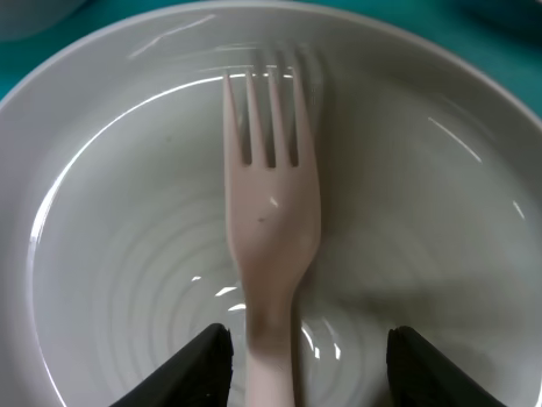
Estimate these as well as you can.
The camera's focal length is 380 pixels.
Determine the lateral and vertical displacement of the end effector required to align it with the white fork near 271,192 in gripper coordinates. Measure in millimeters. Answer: Left by 10 millimeters and up by 34 millimeters.
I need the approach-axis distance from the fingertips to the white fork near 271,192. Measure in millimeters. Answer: 20 millimeters.
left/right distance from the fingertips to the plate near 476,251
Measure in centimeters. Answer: Right by 4 centimeters.
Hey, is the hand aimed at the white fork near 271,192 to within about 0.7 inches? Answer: Nope.
